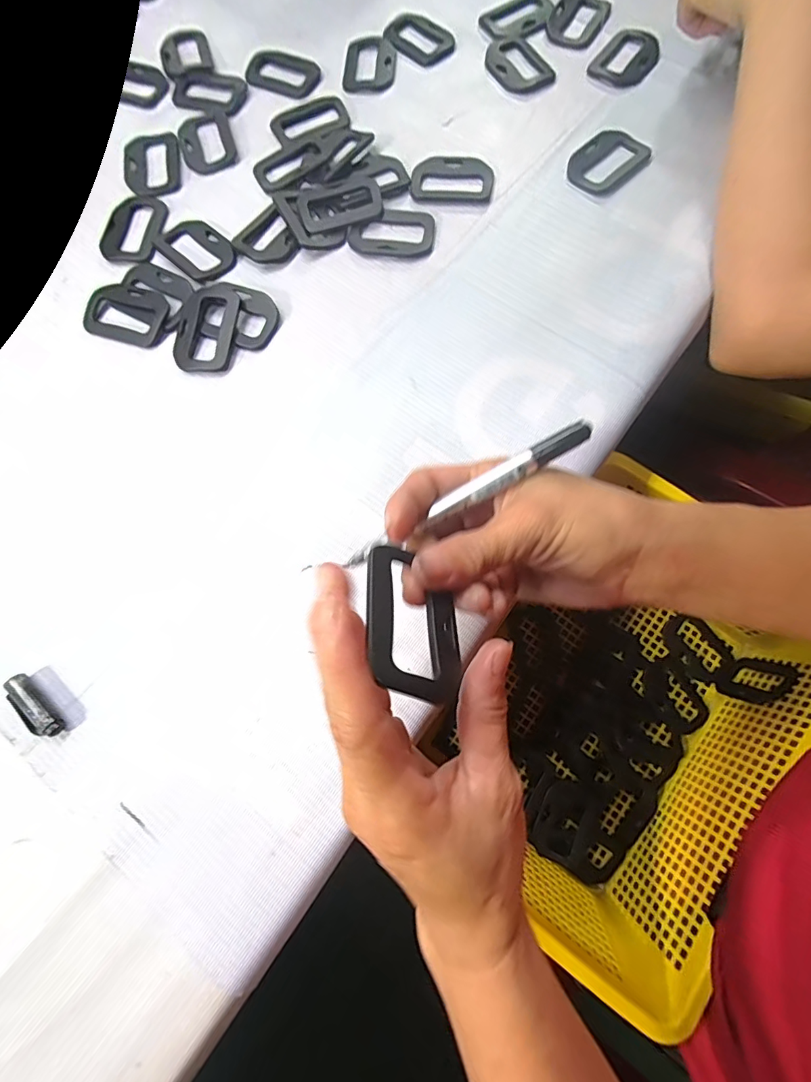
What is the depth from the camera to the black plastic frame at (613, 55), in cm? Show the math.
Opposite edges: (650, 33), (606, 84)
Physical size parallel to the image plane ≈ 5.5 cm
Apparent size = √((650 − 606)² + (84 − 33)²) = 67 px
Focal length ≈ 470 px
Depth = focal length × physical size / apparent size = 470 × 5.5 / 67 = 38.6 cm
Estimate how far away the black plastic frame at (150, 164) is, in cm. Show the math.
Opposite edges: (154, 134), (154, 197)
Physical size parallel to the image plane ≈ 5.0 cm
Apparent size = 197 − 134 = 63 px
Depth = focal length × physical size / apparent size = 470 × 5.0 / 63 = 37.3 cm
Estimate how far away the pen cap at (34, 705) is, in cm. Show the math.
Opposite edges: (12, 676), (54, 737)
Physical size parallel to the image plane ≈ 4.0 cm
Apparent size = √((54 − 12)² + (737 − 676)²) = 74 px
Depth = focal length × physical size / apparent size = 470 × 4.0 / 74 = 25.4 cm
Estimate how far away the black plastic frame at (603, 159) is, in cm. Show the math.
Opposite edges: (577, 189), (635, 139)
Physical size parallel to the image plane ≈ 5.7 cm
Apparent size = √((635 − 577)² + (189 − 139)²) = 77 px
Depth = focal length × physical size / apparent size = 470 × 5.7 / 77 = 34.8 cm
